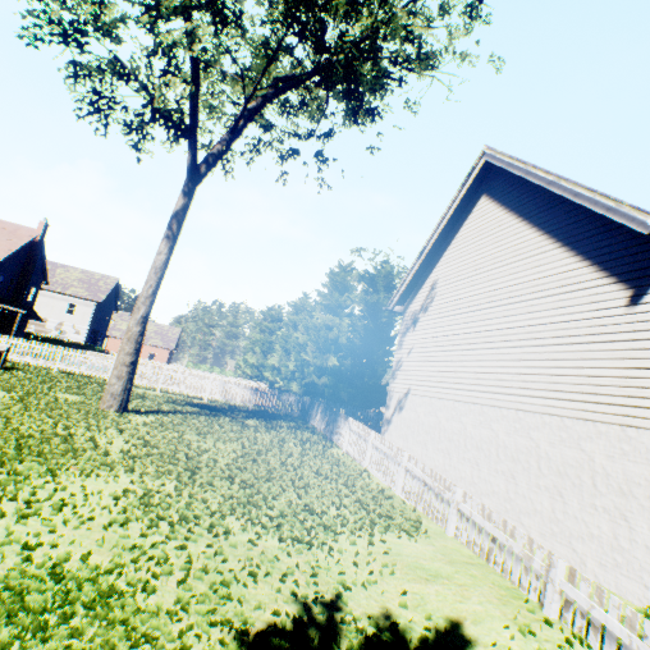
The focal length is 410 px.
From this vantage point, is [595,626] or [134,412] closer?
[595,626]

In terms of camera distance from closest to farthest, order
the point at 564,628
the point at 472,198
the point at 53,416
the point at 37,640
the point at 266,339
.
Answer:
the point at 37,640, the point at 564,628, the point at 53,416, the point at 472,198, the point at 266,339

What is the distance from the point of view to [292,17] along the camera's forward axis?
1328cm

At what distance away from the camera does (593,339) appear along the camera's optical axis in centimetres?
810

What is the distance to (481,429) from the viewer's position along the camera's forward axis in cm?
1061

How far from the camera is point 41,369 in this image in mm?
22374

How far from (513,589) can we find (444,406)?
6684 mm

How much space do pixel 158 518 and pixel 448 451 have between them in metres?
8.36

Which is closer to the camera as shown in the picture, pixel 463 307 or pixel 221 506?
pixel 221 506

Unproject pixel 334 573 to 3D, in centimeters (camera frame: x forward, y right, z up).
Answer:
(548, 13, -324)

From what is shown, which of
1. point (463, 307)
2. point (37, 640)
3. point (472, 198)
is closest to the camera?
point (37, 640)

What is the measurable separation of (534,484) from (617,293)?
4197 millimetres

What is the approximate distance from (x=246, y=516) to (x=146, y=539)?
1.89 m

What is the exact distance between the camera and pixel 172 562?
4.71 m

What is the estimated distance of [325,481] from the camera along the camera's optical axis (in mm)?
9947

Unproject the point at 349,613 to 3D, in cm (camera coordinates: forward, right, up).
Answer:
(464, 28, -316)

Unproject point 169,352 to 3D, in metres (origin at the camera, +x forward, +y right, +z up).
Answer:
(73.84, -27.91, -4.83)

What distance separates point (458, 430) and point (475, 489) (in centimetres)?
164

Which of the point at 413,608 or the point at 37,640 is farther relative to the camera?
the point at 413,608

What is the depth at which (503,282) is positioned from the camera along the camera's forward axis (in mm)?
11115

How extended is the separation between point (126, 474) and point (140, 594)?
3525 millimetres

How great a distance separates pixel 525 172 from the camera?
10.5m

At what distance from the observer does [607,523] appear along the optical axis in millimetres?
7075
